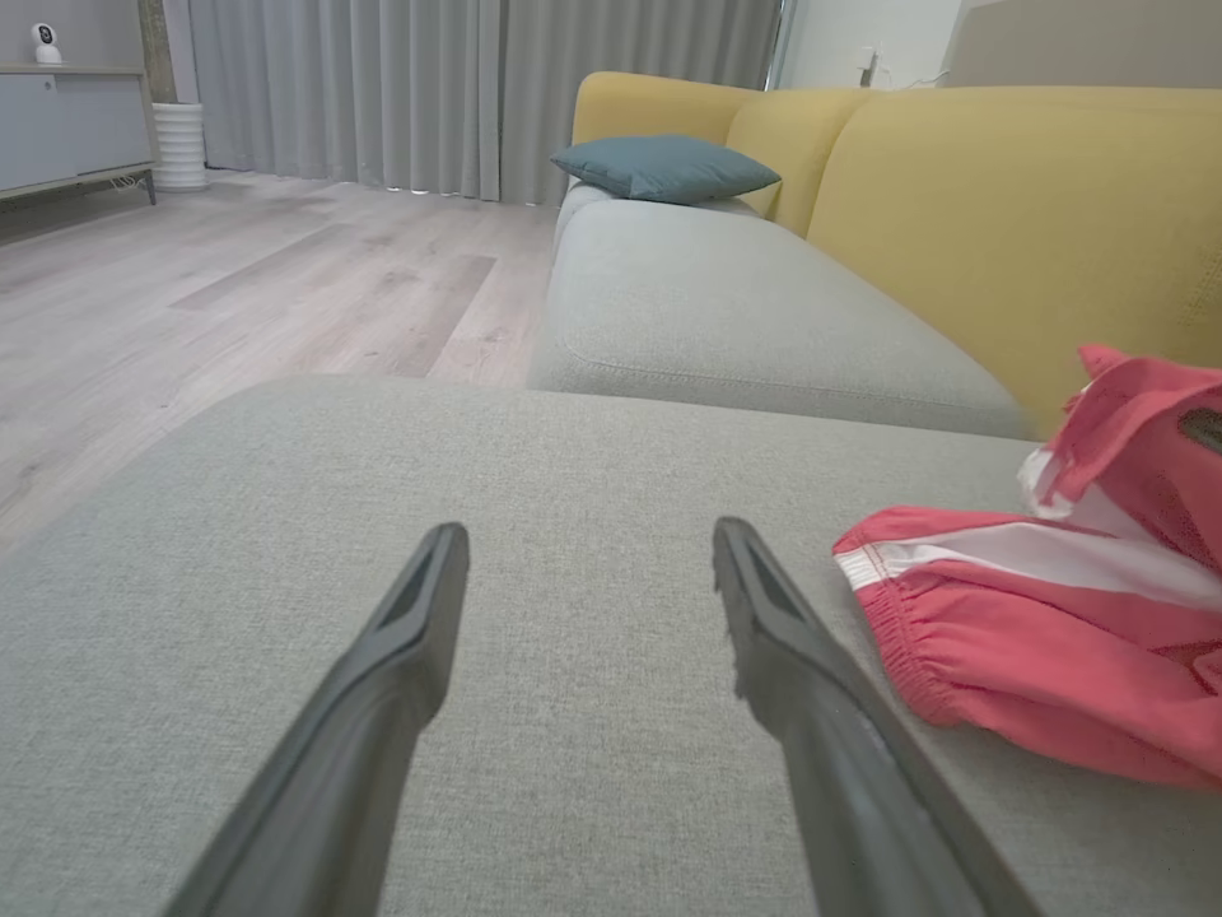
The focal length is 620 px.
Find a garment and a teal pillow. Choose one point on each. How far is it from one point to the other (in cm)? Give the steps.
Garment: at (1150, 625), depth ≈ 20.8 cm
Teal pillow: at (674, 170), depth ≈ 160.0 cm
Offset in the image plane ≈ 86.8 cm
Depth offset = 160.0 − 20.8 = 139.2 cm
Total distance = √(offset in the image plane² + depth offset²) = √(86.8² + 139.2²) = 164.0 cm
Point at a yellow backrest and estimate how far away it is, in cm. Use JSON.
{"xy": [1150, 220], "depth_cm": 60.4}
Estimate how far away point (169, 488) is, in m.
0.339
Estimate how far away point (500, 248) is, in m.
2.491
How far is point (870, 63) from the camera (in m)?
2.011
